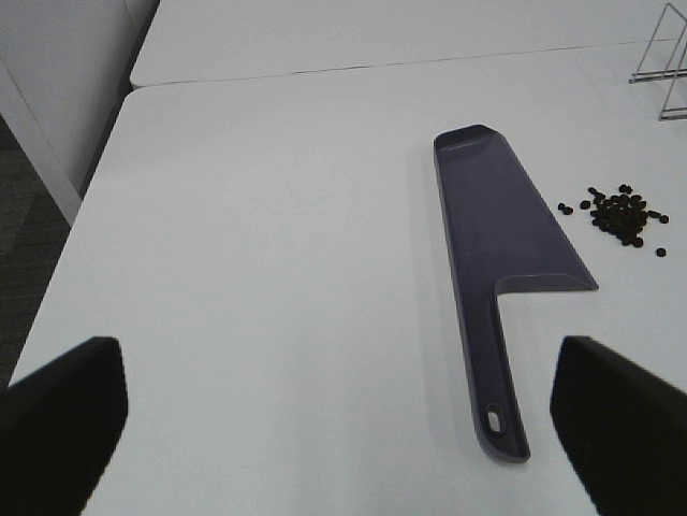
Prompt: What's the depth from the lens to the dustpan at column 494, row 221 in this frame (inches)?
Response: 19.7 inches.

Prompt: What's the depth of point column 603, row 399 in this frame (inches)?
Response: 4.0 inches.

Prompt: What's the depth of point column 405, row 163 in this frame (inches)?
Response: 22.2 inches.

